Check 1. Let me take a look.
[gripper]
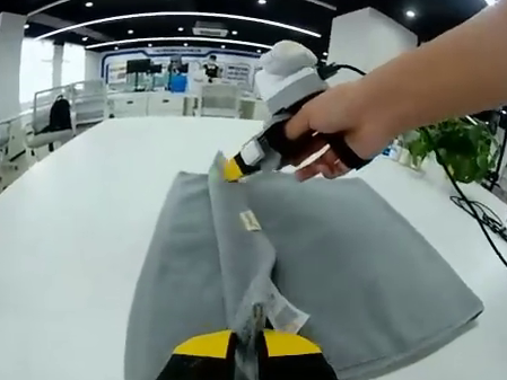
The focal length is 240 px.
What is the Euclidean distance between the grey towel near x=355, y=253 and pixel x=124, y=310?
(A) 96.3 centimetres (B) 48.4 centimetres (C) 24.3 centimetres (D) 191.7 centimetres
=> C
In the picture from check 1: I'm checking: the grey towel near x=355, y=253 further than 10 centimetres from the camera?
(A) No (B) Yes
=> B
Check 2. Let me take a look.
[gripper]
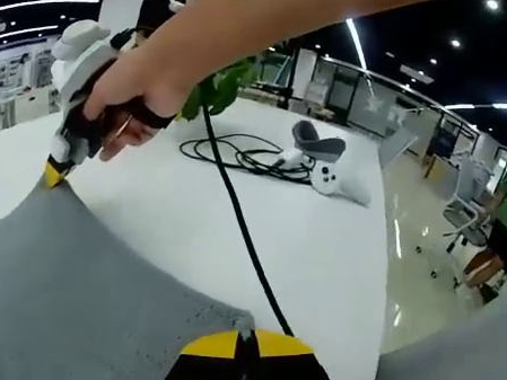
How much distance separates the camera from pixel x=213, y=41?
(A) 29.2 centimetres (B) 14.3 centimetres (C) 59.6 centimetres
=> B
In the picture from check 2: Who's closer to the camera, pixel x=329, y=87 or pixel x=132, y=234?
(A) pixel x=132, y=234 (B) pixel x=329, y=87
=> A
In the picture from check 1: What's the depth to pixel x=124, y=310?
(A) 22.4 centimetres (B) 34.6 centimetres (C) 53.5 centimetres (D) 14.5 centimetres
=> D
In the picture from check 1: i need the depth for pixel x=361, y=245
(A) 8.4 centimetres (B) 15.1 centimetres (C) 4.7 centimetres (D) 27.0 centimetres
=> D
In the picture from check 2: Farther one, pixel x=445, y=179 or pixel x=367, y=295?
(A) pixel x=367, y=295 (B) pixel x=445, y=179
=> B
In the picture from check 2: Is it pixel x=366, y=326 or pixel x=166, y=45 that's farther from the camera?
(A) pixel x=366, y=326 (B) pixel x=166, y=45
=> A
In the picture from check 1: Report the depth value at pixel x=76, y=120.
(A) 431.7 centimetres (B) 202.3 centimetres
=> B
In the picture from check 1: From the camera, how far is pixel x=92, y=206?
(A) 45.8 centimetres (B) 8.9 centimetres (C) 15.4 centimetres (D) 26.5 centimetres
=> D
